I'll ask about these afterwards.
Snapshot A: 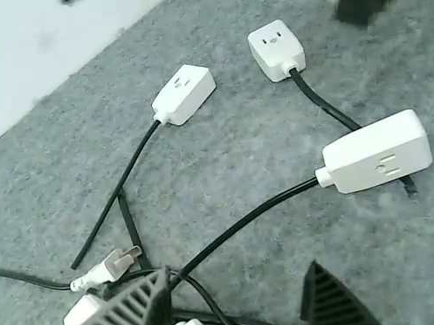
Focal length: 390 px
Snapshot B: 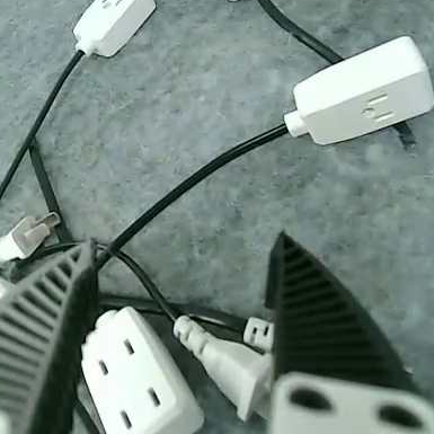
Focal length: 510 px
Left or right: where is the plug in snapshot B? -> right
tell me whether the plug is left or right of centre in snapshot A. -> right
